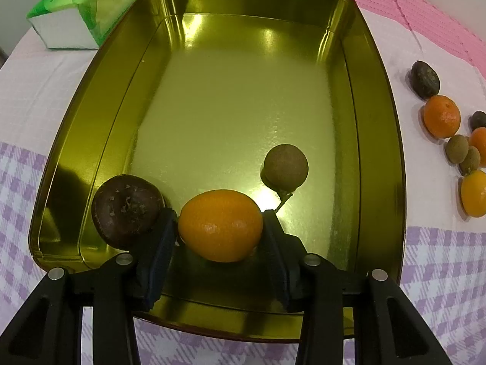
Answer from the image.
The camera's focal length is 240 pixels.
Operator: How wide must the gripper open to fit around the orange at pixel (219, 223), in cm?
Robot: ~3.9 cm
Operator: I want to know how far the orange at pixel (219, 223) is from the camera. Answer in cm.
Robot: ~9.8 cm
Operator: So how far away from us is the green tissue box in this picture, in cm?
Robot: ~15.8 cm
